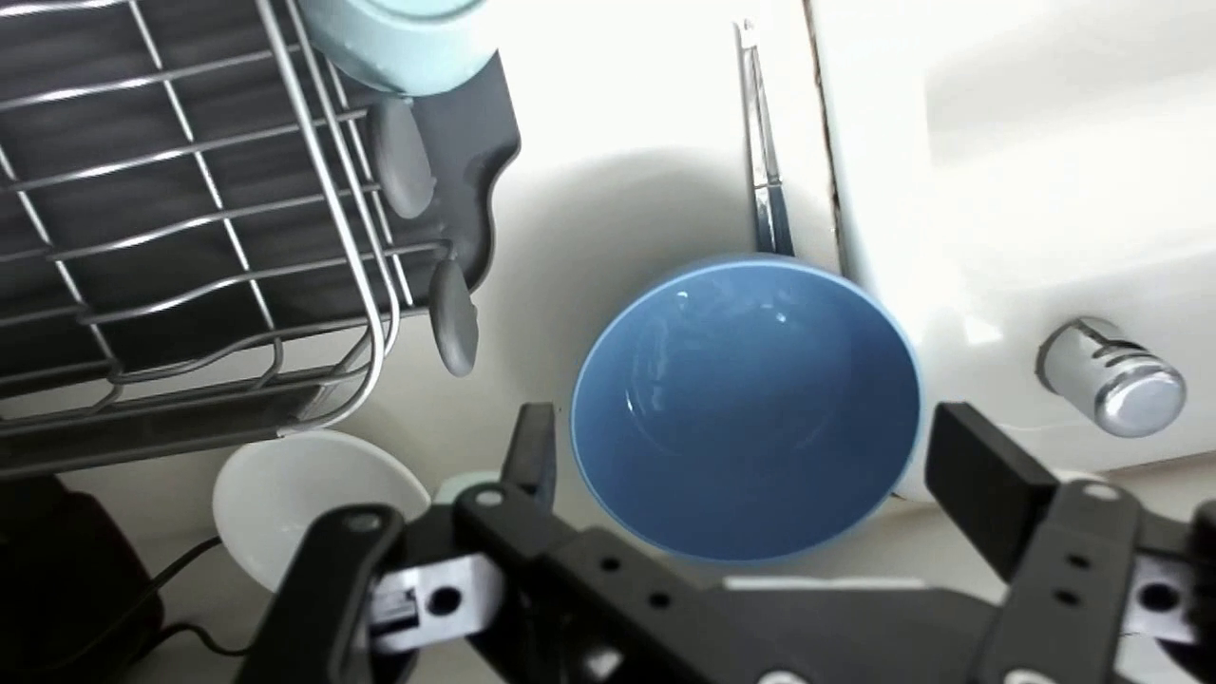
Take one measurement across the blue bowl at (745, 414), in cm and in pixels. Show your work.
Real span ≈ 16.3 cm
Edges: (608, 511), (883, 311)
Span in the image = √((883 − 608)² + (511 − 311)²) = 340 px
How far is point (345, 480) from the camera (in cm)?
42.3
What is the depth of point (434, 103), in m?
0.321
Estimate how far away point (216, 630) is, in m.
0.491
